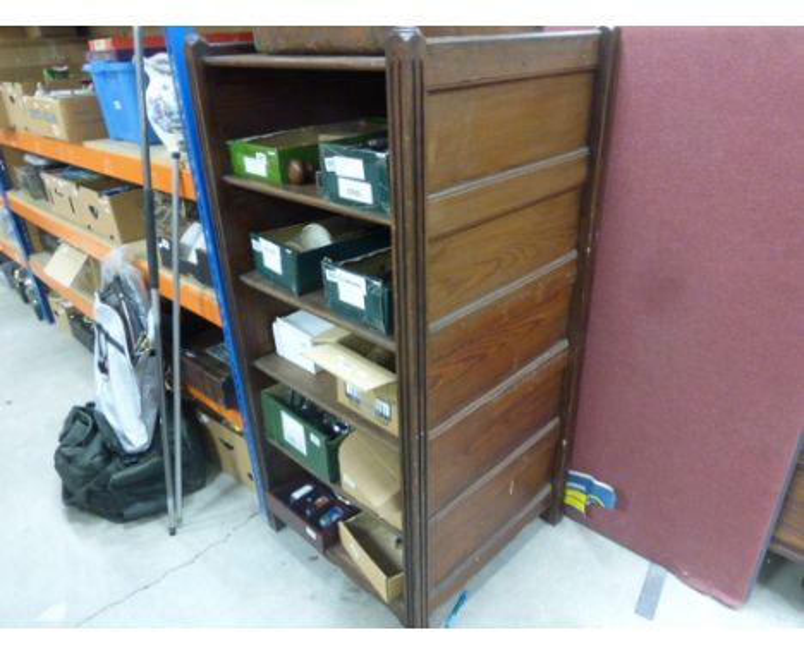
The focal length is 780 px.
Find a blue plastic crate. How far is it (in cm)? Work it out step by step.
Position in the image: (119, 100)
Edges: (103, 62), (138, 143)
Span in pixels = sqrt((138 - 103)**2 + (143 - 62)**2) = 88 px
Real span ~ 31.8 cm
Depth = focal length * real span / span in pixels = 780 * 31.8 / 88 = 281.9 cm
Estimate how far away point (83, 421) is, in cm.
300.8
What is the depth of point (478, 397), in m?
2.180
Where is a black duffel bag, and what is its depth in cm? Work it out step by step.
Position in the image: (121, 469)
Edges: (54, 461), (205, 476)
Span in pixels = sqrt((205 - 54)**2 + (476 - 461)**2) = 152 px
Real span ~ 55.8 cm
Depth = focal length * real span / span in pixels = 780 * 55.8 / 152 = 286.3 cm
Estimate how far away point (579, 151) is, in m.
2.124
